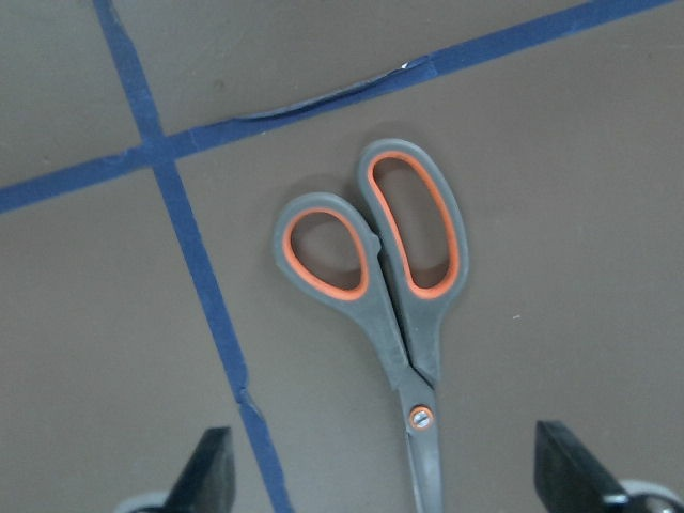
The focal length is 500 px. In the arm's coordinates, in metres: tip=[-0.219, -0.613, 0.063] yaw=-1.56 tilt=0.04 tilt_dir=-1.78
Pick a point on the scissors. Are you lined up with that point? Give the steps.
Scissors: pixel (402, 321)
Spot straight below the gripper: (366, 372)
Gap right in the image ≈ 0.015 m
Gap up in the image ≈ 0.025 m
Image right, in the arm's axes = (cos(yaw), sin(yaw)) = (cos(-1.56), sin(-1.56)) = (0.011, -1.000)
Image up, in the arm's axes = (-sin(yaw), cos(yaw)) = (1.000, 0.011)
Move = gap right × image right + gap up × image up = 0.015 × (0.011, -1.000) + 0.025 × (1.000, 0.011) = (0.025, -0.015) m
New position = tip + move = (-0.219, -0.613) + (0.025, -0.015) = (-0.194, -0.628) m
Length of the move = √(0.025² + (-0.015)²) = 0.029 m
Lined up (within 0.02 m)? 0.029 ≥ 0.02, so no
